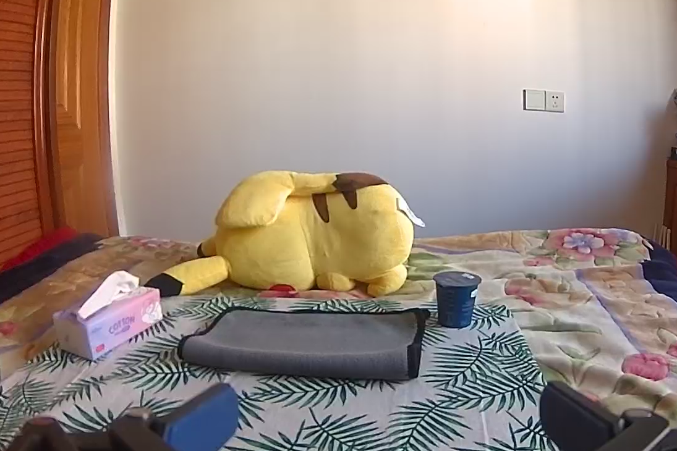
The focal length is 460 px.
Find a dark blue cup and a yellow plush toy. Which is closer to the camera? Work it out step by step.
Dark blue cup: at (455, 287), depth ≈ 59.2 cm
Yellow plush toy: at (290, 228), depth ≈ 78.7 cm
Comparison: 59.2 < 78.7
Answer: dark blue cup
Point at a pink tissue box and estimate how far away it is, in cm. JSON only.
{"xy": [91, 337], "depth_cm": 48.1}
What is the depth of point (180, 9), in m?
1.542
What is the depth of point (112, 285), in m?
0.541
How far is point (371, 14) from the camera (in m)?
1.530
